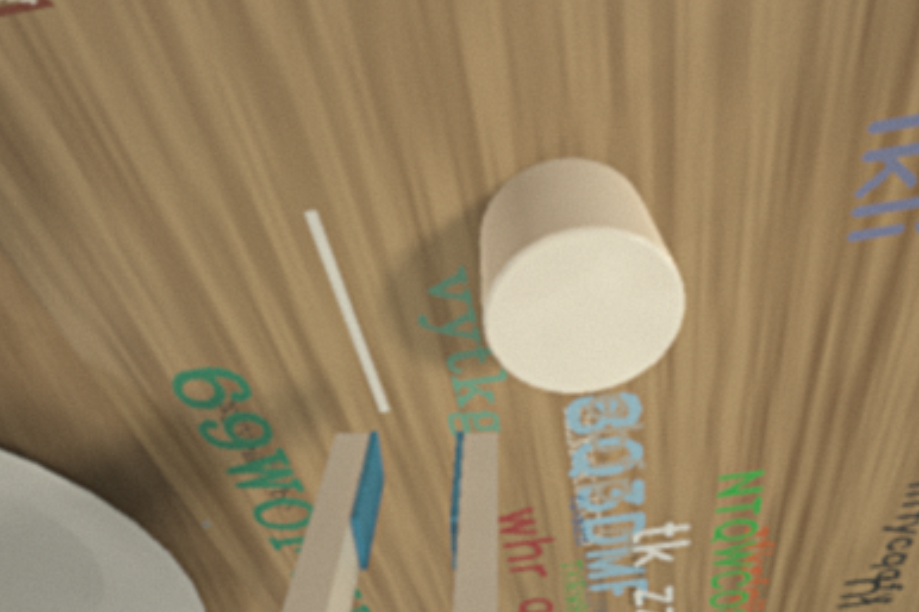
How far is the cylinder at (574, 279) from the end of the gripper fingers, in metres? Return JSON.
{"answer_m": 0.048}
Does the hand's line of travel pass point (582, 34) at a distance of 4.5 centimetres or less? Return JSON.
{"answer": false}
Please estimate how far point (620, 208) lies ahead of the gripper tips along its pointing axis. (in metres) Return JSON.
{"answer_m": 0.035}
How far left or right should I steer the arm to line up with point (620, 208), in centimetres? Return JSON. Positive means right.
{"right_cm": 4.2}
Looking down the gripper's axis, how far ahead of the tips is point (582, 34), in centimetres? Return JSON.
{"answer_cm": 5.9}
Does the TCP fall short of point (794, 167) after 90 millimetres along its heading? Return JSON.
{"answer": false}
